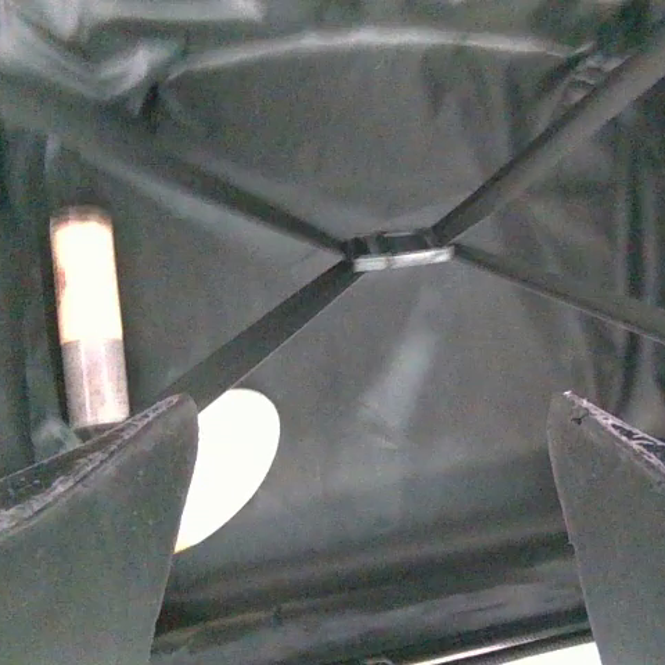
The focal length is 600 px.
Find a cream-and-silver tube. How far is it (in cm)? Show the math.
Location: (90, 340)
Opposite edges: (79, 211), (99, 424)
Size in pixels = √((99 - 79)² + (424 - 211)²) = 214 px
Actual size ≈ 11.7 cm
Depth = focal length · actual size / size in pixels = 600 · 11.7 / 214 = 32.8 cm
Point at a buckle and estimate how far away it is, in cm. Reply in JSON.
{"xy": [398, 254], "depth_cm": 26.8}
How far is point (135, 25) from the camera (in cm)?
32.6
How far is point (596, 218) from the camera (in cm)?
37.6
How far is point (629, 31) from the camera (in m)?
0.36
